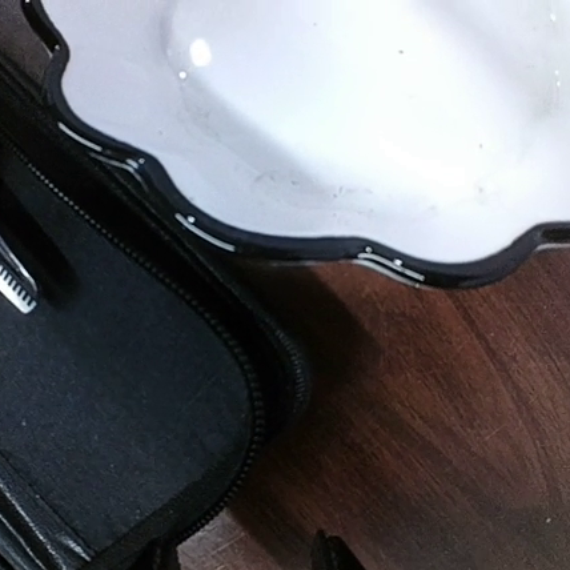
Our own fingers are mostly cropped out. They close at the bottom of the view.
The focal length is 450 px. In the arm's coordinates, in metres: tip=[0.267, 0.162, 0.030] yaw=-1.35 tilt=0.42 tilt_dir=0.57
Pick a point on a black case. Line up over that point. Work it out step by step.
Black case: pixel (0, 453)
Going straight down, the gripper lands at: (256, 517)
Error right in the picture ≈ -0.077 m
Error up in the picture ≈ 0.013 m
Picture right, in the arm's axes = (cos(yaw), sin(yaw)) = (cos(-1.35), sin(-1.35)) = (0.219, -0.976)
Picture up, in the arm's axes = (-sin(yaw), cos(yaw)) = (0.976, 0.219)
Move = error right × picture right + error up × picture up = -0.077 × (0.219, -0.976) + 0.013 × (0.976, 0.219) = (-0.004, 0.078) m
Target = tip + move = (0.267, 0.162) + (-0.004, 0.078) = (0.263, 0.240) m
Length of the move = √((-0.004)² + 0.078²) = 0.078 m
Lined up to begin with (within 0.02 m)? 0.078 ≥ 0.02, so no
